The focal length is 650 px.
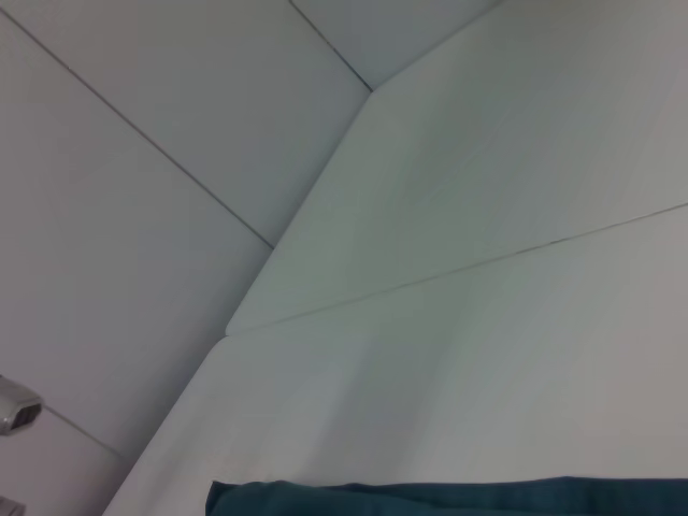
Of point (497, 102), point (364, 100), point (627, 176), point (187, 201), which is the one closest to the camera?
point (627, 176)

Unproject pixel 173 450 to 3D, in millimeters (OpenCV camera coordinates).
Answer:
(-215, 230, 797)

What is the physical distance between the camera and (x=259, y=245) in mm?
1078

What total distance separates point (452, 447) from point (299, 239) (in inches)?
23.47

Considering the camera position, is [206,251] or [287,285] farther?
[206,251]

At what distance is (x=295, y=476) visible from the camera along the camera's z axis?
0.55 m

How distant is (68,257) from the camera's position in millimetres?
913

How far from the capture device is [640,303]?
1.255 feet

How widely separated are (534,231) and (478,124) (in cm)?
26.2

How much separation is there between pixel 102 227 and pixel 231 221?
199 millimetres

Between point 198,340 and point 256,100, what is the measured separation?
41.1 centimetres

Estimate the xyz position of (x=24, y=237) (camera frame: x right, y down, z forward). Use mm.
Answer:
(-439, -33, 884)

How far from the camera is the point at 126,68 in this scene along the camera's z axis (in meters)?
0.98

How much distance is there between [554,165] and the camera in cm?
55.8

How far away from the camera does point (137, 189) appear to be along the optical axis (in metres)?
0.97

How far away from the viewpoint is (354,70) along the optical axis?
47.74 inches

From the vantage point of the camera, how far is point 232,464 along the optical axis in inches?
25.60

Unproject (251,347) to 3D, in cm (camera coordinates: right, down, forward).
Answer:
(-12.7, 11.0, 83.1)

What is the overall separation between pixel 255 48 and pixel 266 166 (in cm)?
20.0

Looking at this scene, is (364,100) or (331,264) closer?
(331,264)

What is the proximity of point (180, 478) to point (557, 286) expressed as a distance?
48.7 centimetres

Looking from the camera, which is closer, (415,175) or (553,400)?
(553,400)

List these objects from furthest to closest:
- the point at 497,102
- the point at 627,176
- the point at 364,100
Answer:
the point at 364,100 → the point at 497,102 → the point at 627,176
